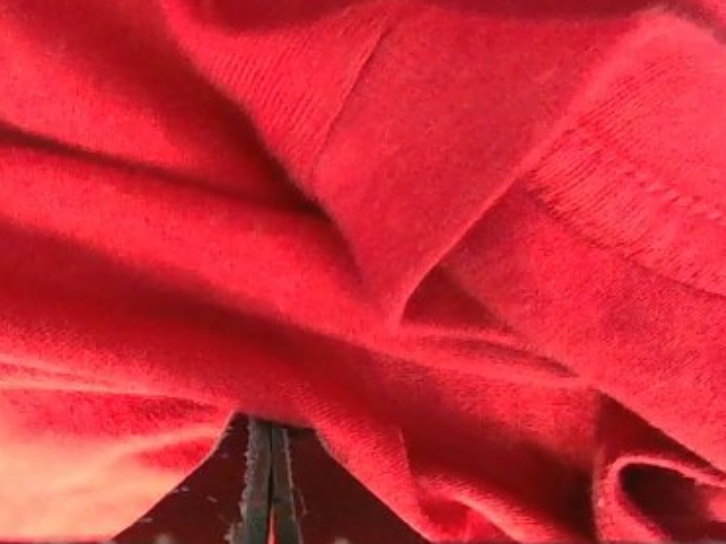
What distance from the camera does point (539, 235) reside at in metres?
0.13

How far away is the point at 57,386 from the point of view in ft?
0.46

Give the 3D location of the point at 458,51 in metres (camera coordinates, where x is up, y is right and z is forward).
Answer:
(0.032, 0.013, 0.114)

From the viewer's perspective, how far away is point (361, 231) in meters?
0.13

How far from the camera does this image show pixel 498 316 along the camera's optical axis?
0.437 ft

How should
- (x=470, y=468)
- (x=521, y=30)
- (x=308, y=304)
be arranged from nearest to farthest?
1. (x=521, y=30)
2. (x=308, y=304)
3. (x=470, y=468)

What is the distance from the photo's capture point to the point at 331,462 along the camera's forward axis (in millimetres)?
104

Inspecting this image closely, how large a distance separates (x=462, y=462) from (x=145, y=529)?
90 mm

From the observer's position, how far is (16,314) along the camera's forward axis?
127mm

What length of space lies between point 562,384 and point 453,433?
0.03m

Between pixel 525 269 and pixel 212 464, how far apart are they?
0.06 metres

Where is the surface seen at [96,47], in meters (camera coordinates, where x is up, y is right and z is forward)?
(0.035, -0.041, 0.117)

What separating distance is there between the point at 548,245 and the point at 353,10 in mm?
48

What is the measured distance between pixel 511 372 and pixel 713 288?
1.39 inches

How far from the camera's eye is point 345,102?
0.12m

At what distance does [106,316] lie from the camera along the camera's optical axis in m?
0.13

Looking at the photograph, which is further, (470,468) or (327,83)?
(470,468)

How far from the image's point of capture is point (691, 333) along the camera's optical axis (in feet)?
0.43

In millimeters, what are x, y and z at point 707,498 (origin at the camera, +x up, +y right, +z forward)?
(-45, 67, 156)

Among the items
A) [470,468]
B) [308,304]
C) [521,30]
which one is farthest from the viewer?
[470,468]

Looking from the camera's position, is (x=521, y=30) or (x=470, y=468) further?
(x=470, y=468)

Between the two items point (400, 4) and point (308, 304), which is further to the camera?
point (308, 304)
